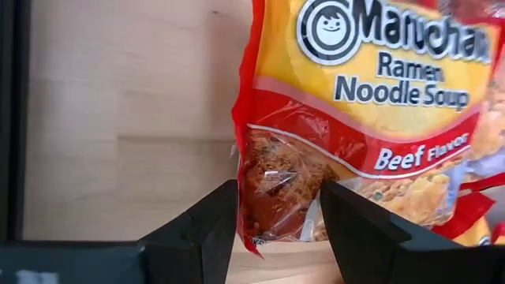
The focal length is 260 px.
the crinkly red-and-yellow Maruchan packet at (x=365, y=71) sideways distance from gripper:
Right: 28 millimeters.
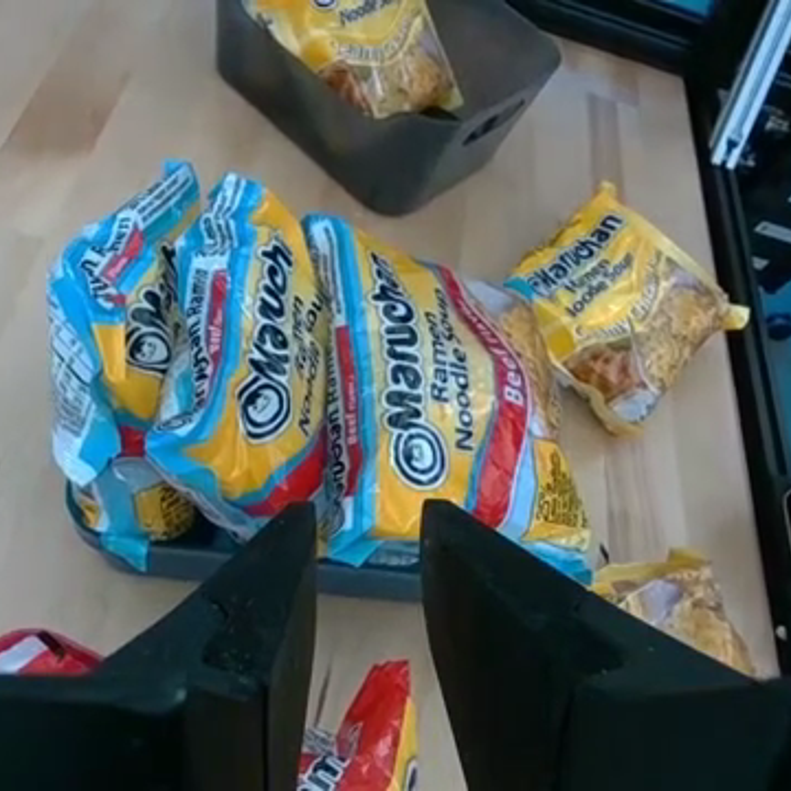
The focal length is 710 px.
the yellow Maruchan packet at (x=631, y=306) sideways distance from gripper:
Right: 179 millimeters.
